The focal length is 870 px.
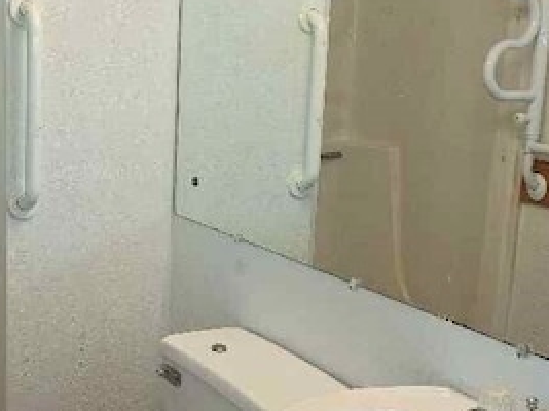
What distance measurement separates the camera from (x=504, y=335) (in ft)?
4.37

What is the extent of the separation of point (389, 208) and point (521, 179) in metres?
0.27

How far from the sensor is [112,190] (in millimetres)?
1966

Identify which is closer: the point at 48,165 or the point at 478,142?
the point at 478,142

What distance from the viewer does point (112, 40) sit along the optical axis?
1903mm

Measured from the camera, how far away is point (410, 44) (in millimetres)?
1557

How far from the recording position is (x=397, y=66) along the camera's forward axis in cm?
158

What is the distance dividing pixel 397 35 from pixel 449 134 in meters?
0.21

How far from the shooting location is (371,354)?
1554 millimetres

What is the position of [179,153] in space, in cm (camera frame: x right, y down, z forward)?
(-22, -12, 203)

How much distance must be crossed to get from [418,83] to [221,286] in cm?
66

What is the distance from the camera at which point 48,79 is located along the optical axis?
182 centimetres

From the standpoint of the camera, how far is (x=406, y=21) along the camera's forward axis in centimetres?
156

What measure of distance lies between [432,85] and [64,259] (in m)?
0.89

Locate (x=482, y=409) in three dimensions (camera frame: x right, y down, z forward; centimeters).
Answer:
(28, 28, 126)

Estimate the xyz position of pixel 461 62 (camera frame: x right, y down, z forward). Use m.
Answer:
(0.29, -0.23, 1.48)

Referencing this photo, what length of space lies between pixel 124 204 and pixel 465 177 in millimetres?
834

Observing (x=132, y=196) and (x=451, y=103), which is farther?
(x=132, y=196)

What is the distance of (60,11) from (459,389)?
3.59ft

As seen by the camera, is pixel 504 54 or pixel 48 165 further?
pixel 48 165

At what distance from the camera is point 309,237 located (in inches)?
67.5
